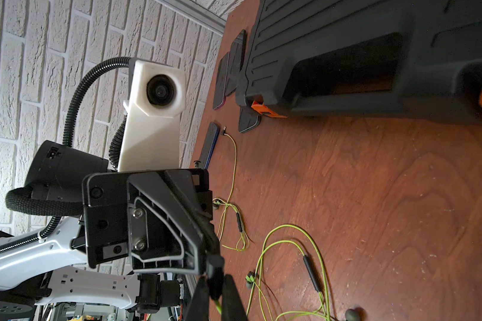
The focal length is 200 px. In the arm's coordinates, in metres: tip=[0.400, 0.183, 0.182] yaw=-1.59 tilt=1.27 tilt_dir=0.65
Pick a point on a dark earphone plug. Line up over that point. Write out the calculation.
Dark earphone plug: at (214, 291)
Where the gripper would land: (402, 277)
Offset right in the picture ~ 0.006 m (measured in the arm's xy plane; from this camera angle, the point appears left of the landing spot)
Offset up in the picture ~ -0.001 m
Picture right, in the arm's axes = (cos(yaw), sin(yaw)) = (cos(-1.59), sin(-1.59)) = (-0.019, -1.000)
Picture up, in the arm's axes = (-sin(yaw), cos(yaw)) = (1.000, -0.019)
Move = offset right * picture right + offset up * picture up = 0.006 * (-0.019, -1.000) + (-0.001) * (1.000, -0.019) = (-0.001, -0.006) m
Target = tip + move = (0.400, 0.183) + (-0.001, -0.006) = (0.399, 0.177) m
Distance to move = sqrt((-0.001)**2 + (-0.006)**2) = 0.006 m
Lined up before the move (within 0.02 m)? 0.006 < 0.02, so yes
